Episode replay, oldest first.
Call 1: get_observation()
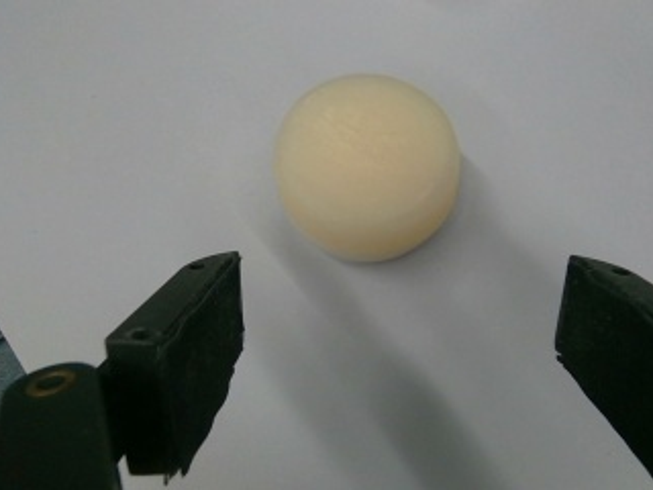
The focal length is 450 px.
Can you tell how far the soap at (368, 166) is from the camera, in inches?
5.8
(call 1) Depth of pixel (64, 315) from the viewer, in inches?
6.9
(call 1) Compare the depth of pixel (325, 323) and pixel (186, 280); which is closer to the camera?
pixel (186, 280)
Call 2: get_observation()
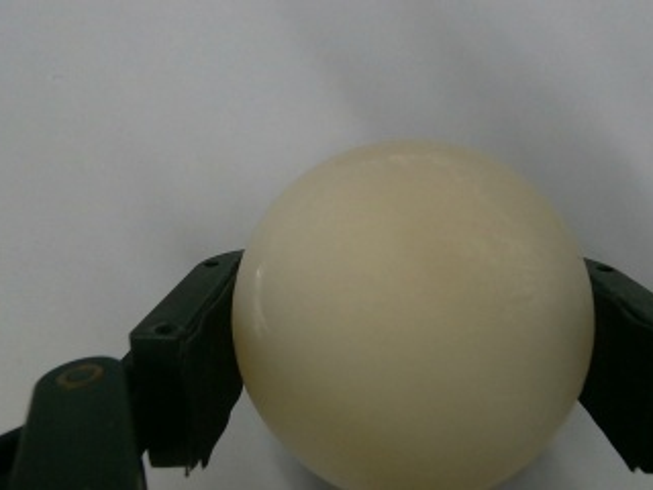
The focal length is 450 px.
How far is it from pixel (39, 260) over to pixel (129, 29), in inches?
2.5
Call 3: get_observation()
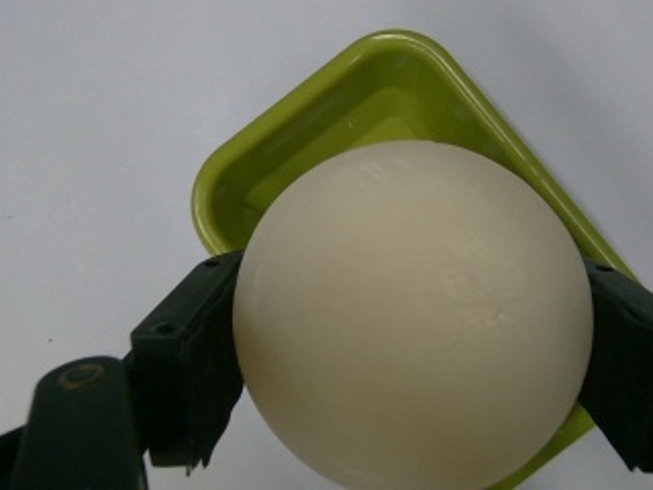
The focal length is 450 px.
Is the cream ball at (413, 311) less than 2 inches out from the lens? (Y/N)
N
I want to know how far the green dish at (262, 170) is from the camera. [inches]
5.7
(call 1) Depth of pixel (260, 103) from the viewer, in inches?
7.7
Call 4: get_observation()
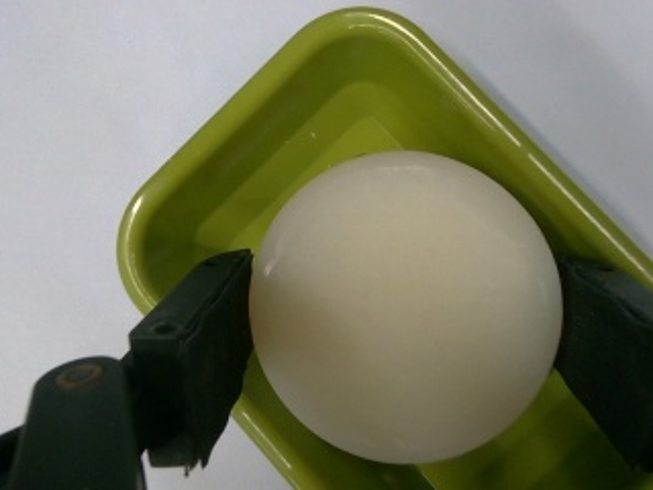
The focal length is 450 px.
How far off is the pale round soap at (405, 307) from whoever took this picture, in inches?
2.7
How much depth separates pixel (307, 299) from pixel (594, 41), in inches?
1.8
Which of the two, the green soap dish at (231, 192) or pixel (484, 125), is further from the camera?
green soap dish at (231, 192)
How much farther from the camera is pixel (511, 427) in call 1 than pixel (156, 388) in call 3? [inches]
3.3
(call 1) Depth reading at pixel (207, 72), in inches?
8.0
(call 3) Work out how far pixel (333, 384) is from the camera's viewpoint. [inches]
2.9
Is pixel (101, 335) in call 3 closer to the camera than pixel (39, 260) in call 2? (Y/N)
N
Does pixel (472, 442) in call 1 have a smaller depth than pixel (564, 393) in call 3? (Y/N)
N
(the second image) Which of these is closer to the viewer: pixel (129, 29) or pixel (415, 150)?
pixel (415, 150)
